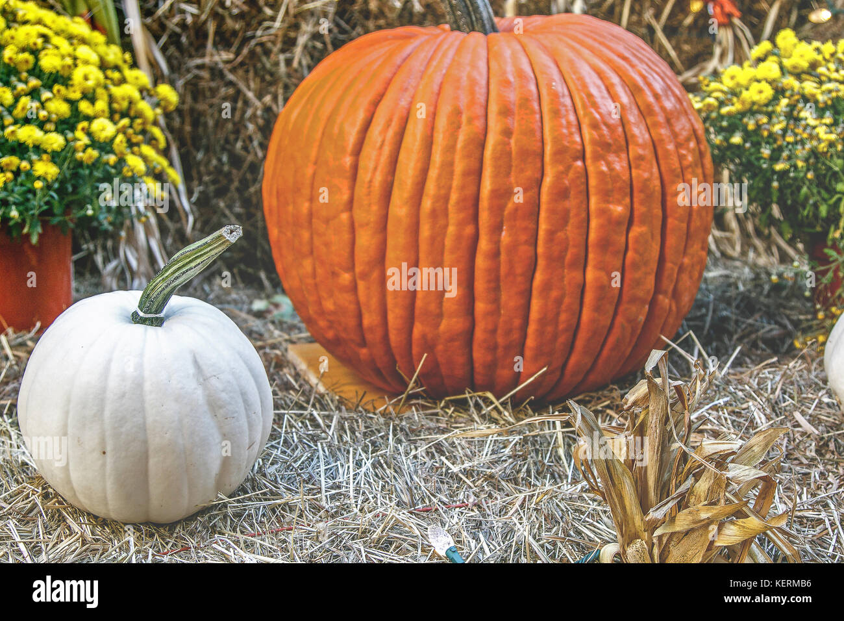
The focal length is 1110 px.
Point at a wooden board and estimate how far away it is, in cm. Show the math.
Pixel: (339, 379)
Edge pixels: (287, 349), (404, 410)
Apparent size = √((404 − 287)² + (410 − 349)²) = 132 px
Real size ≈ 15.2 cm
Depth = focal length × real size ÷ apparent size = 1110 × 15.2 ÷ 132 = 127.8 cm
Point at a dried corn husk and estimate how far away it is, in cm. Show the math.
Pixel: (680, 478)
Edge pixels: (569, 402), (798, 561)
Apparent size = √((798 − 569)² + (561 − 402)²) = 279 px
Real size ≈ 23.1 cm
Depth = focal length × real size ÷ apparent size = 1110 × 23.1 ÷ 279 = 91.9 cm
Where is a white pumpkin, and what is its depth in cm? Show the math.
Pixel: (144, 402)
Edge pixels: (38, 468), (245, 339)
Apparent size = √((245 − 38)² + (468 − 339)²) = 244 px
Real size ≈ 20.9 cm
Depth = focal length × real size ÷ apparent size = 1110 × 20.9 ÷ 244 = 95.1 cm
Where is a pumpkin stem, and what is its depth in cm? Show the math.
Pixel: (180, 274)
Edge pixels: (132, 320), (235, 225)
Apparent size = √((235 − 132)² + (320 − 225)²) = 140 px
Real size ≈ 12.1 cm
Depth = focal length × real size ÷ apparent size = 1110 × 12.1 ÷ 140 = 95.9 cm
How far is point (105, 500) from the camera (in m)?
0.95
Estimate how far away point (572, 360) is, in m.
1.15
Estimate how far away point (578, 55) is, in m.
1.14
